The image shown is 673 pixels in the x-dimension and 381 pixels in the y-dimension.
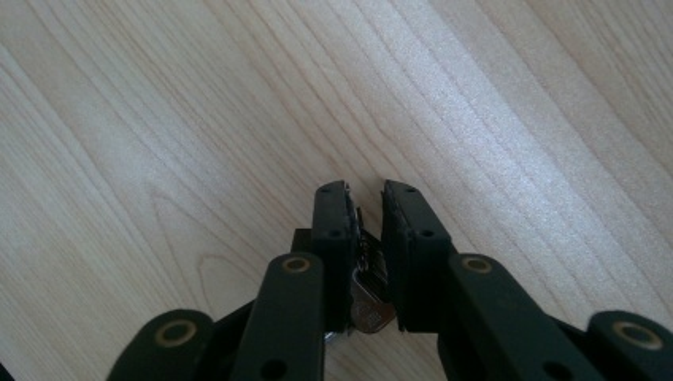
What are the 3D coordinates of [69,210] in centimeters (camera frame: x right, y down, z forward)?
(-9.8, 0.7, 12.6)

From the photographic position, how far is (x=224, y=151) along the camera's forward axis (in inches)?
4.60

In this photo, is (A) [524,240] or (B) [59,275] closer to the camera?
(A) [524,240]

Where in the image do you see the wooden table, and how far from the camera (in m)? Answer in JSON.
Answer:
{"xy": [161, 119], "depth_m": 0.118}

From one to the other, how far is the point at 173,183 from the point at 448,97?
9.6 cm

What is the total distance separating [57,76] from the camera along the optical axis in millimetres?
121

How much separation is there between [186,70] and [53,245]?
0.08 metres

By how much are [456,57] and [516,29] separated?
0.062 ft

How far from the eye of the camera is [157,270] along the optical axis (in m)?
0.12

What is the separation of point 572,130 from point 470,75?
0.04m

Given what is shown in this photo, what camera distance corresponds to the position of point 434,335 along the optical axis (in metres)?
0.12

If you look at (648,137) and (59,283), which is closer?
(648,137)

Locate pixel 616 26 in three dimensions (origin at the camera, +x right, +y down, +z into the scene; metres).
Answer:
(0.080, -0.047, 0.098)

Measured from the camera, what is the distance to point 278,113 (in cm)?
11.3

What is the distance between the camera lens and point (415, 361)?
0.385 feet

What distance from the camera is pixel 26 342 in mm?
135

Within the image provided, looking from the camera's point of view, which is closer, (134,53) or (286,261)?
(286,261)

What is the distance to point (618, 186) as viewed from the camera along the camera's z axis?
4.06 inches
